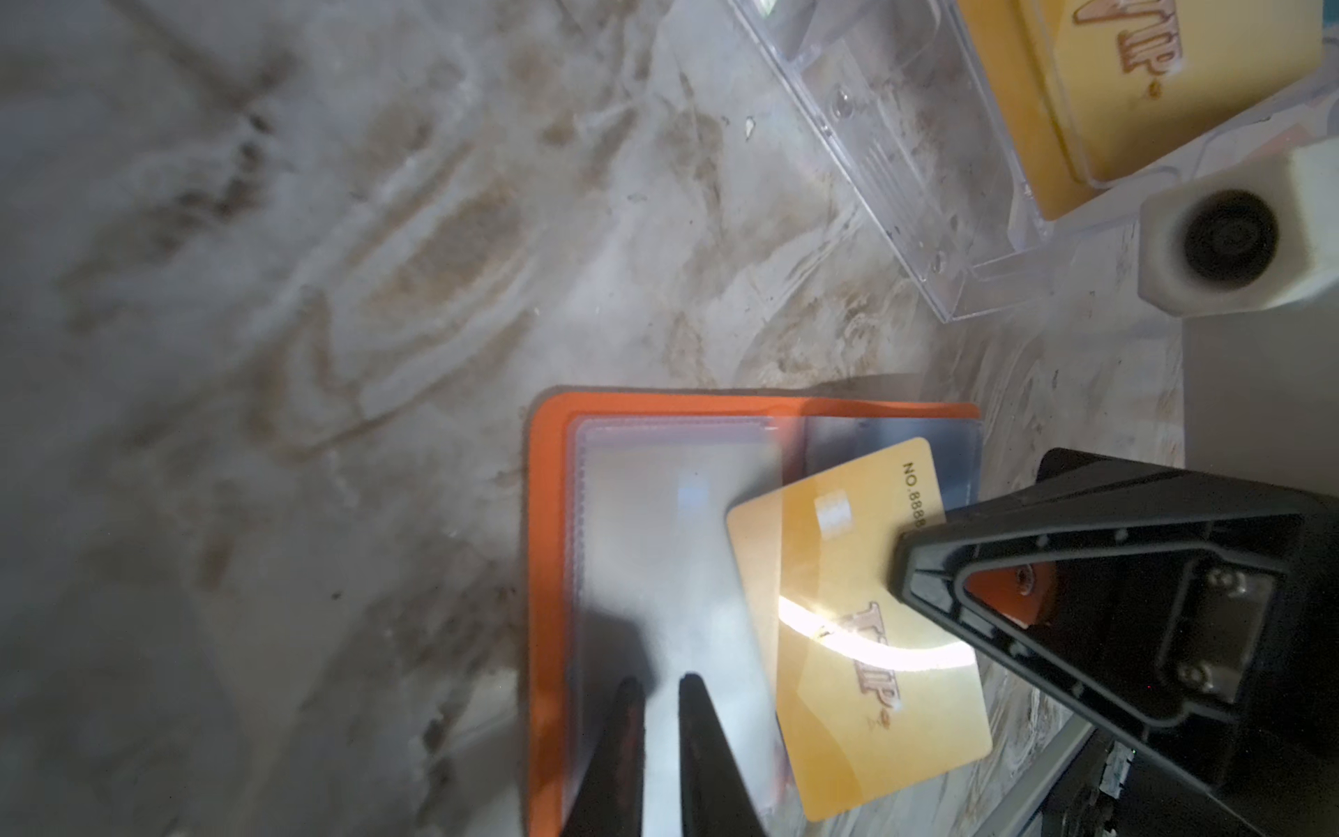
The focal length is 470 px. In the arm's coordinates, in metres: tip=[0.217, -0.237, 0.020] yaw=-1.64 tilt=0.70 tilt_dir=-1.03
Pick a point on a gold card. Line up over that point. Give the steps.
Gold card: at (881, 704)
Going straight down, the gripper lands at: (624, 680)
Offset right in the image ≈ 0.061 m
Offset up in the image ≈ -0.015 m
Image right, in the arm's axes = (cos(yaw), sin(yaw)) = (cos(-1.64), sin(-1.64)) = (-0.069, -0.998)
Image up, in the arm's axes = (-sin(yaw), cos(yaw)) = (0.998, -0.069)
Move = offset right · image right + offset up · image up = 0.061 · (-0.069, -0.998) + (-0.015) · (0.998, -0.069) = (-0.019, -0.060) m
Target = tip + move = (0.217, -0.237) + (-0.019, -0.060) = (0.198, -0.297) m
Length of the move = √((-0.019)² + (-0.060)²) = 0.063 m
Lined up already (within 0.02 m)? 0.063 ≥ 0.02, so no
